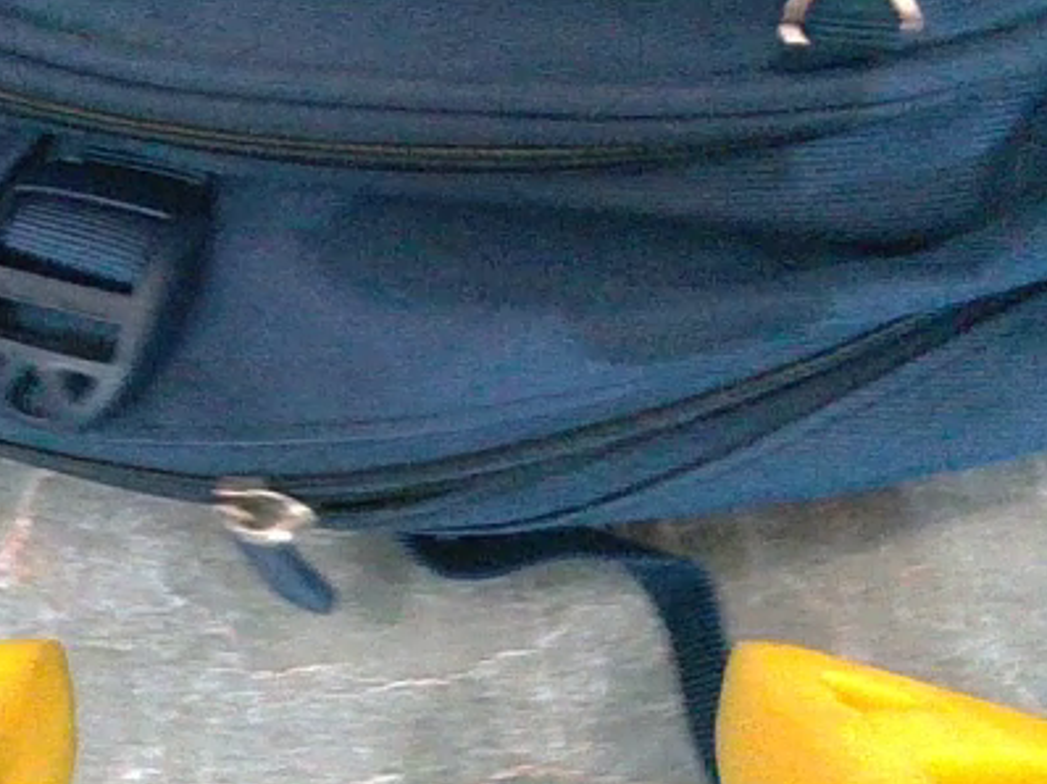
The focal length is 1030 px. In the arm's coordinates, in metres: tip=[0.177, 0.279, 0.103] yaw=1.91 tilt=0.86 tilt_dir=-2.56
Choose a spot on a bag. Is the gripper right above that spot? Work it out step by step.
Bag: at (527, 117)
Spot straight below the gripper: (543, 698)
Offset right in the picture ≈ 0.013 m
Offset up in the picture ≈ 0.063 m
Picture right, in the arm's axes = (cos(yaw), sin(yaw)) = (cos(1.91), sin(1.91)) = (-0.333, 0.943)
Picture up, in the arm's axes = (-sin(yaw), cos(yaw)) = (-0.943, -0.333)
Move = offset right × picture right + offset up × picture up = 0.013 × (-0.333, 0.943) + 0.063 × (-0.943, -0.333) = (-0.064, -0.009) m
Target = tip + move = (0.177, 0.279) + (-0.064, -0.009) = (0.113, 0.270) m
Distance to move = √((-0.064)² + (-0.009)²) = 0.065 m
Lined up (within 0.02 m)? 0.065 ≥ 0.02, so no
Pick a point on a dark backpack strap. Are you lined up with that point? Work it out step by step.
Dark backpack strap: at (680, 588)
Spot straight below the gripper: (543, 698)
Offset right in the picture ≈ 0.024 m
Offset up in the picture ≈ 0.017 m
Picture right, in the arm's axes = (cos(yaw), sin(yaw)) = (cos(1.91), sin(1.91)) = (-0.333, 0.943)
Picture up, in the arm's axes = (-sin(yaw), cos(yaw)) = (-0.943, -0.333)
Move = offset right × picture right + offset up × picture up = 0.024 × (-0.333, 0.943) + 0.017 × (-0.943, -0.333) = (-0.024, 0.017) m
Target = tip + move = (0.177, 0.279) + (-0.024, 0.017) = (0.153, 0.296) m
Distance to move = √((-0.024)² + 0.017²) = 0.029 m
Lined up (within 0.02 m)? 0.029 ≥ 0.02, so no
